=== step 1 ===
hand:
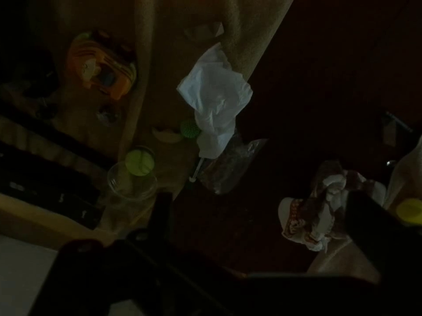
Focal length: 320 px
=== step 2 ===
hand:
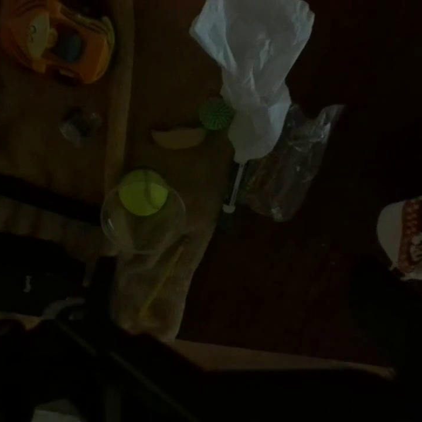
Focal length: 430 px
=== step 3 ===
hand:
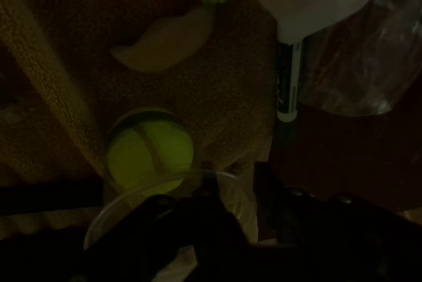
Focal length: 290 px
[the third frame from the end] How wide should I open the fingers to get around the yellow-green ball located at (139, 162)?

Approximately 0.060m.

